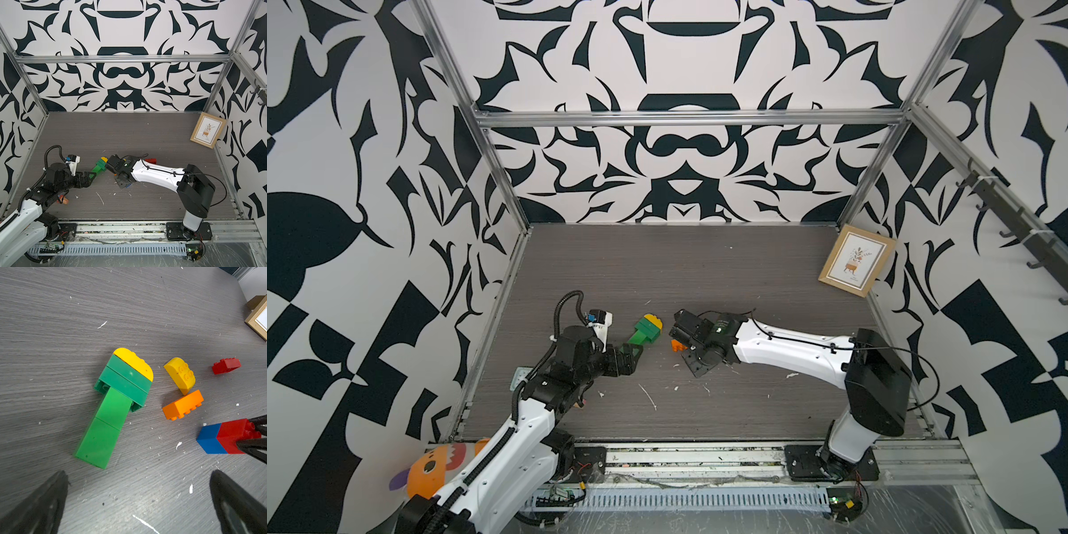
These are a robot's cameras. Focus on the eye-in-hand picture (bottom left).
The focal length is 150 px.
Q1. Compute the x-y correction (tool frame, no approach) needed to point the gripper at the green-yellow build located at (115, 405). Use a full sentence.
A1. Centering the claw on the green-yellow build located at (115, 405) means moving it 23 mm to the left and 4 mm up.

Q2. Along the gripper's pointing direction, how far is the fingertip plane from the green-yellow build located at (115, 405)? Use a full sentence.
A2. The axial distance from the jaws to the green-yellow build located at (115, 405) is 82 mm.

